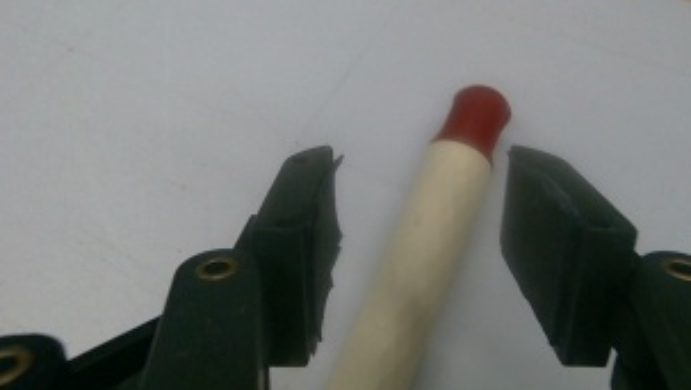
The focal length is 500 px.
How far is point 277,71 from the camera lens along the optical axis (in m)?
0.21

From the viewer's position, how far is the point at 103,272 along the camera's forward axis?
17.2cm

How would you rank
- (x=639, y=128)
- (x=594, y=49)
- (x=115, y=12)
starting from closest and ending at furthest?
(x=639, y=128), (x=594, y=49), (x=115, y=12)

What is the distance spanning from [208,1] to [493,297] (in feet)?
0.62

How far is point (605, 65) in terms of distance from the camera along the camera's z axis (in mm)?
201

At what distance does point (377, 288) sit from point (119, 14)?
18.7cm

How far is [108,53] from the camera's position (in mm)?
226

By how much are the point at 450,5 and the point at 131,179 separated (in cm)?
15.7

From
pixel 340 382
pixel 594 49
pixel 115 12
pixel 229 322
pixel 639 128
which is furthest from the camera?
pixel 115 12

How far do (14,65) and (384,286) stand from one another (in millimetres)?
196

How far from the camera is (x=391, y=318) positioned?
0.454 ft

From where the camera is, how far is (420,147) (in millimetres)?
187

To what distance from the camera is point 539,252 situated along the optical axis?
8.4 cm

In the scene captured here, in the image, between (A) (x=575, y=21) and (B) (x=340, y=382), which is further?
(A) (x=575, y=21)

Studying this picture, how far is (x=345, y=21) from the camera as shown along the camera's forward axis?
0.741 feet

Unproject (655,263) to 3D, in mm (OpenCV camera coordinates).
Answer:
(45, 10, 68)

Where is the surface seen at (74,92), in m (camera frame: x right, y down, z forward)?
(-0.114, -0.043, 0.214)

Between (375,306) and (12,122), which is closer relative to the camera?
(375,306)

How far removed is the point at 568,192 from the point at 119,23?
0.23 m

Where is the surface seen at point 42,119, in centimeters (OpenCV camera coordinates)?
(-12.3, -3.1, 20.8)

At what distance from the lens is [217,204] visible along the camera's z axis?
0.18 metres

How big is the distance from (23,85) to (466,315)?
0.20 meters

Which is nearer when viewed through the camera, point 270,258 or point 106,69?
point 270,258
